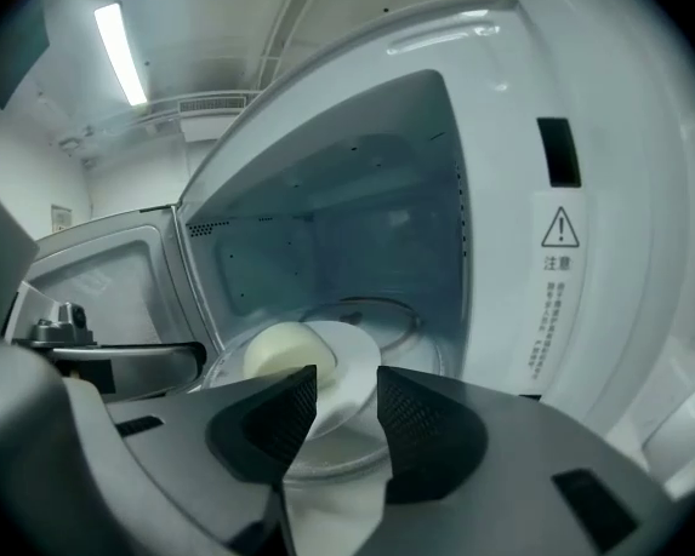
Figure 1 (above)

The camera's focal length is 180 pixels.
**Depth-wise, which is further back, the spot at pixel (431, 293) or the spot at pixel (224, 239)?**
The spot at pixel (431, 293).

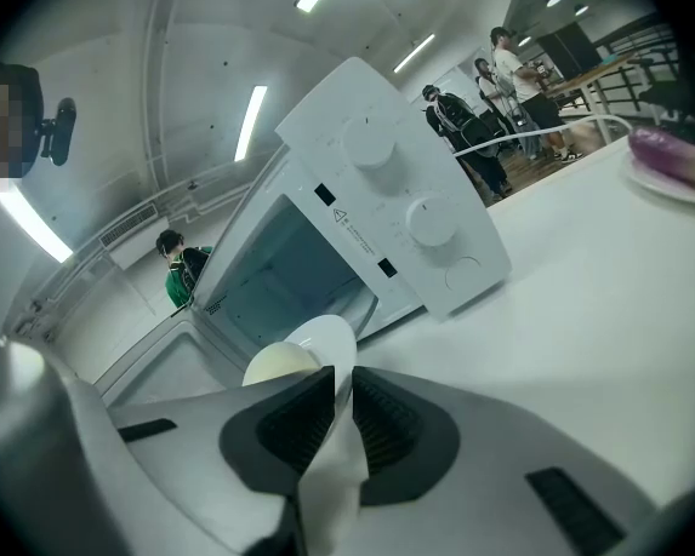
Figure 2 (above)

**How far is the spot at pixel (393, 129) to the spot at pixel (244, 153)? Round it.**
About 353 cm.

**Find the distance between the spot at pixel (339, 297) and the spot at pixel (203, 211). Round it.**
About 358 cm.

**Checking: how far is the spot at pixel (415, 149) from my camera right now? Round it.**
About 12 cm.

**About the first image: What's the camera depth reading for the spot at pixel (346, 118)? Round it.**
About 7 cm.

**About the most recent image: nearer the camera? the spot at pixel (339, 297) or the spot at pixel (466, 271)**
The spot at pixel (466, 271).

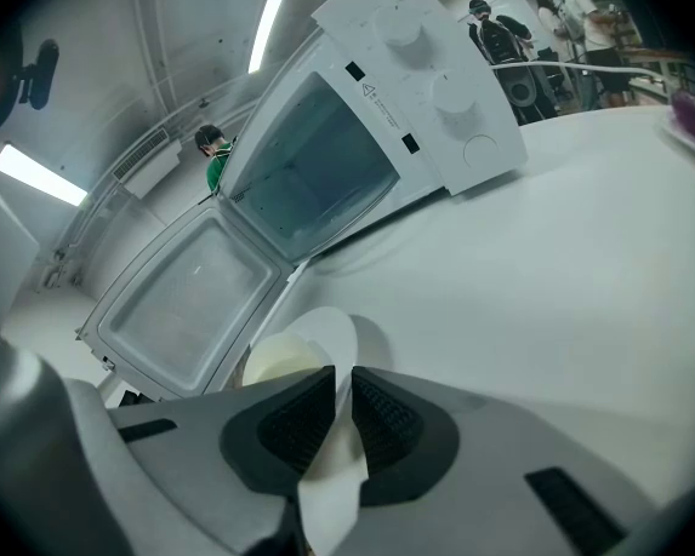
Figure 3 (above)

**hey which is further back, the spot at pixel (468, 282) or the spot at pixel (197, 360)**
The spot at pixel (197, 360).

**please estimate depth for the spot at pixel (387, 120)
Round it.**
About 17 cm.

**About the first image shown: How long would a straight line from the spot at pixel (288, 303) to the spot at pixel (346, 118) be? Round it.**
About 32 cm.

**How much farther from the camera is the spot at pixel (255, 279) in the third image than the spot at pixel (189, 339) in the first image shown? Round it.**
15 cm.

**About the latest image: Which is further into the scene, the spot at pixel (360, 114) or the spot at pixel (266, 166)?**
The spot at pixel (266, 166).

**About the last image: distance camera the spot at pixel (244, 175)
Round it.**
About 28 cm.

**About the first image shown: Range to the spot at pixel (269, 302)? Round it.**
About 31 cm.

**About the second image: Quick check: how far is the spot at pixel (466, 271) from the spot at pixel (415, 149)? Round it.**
About 11 cm.

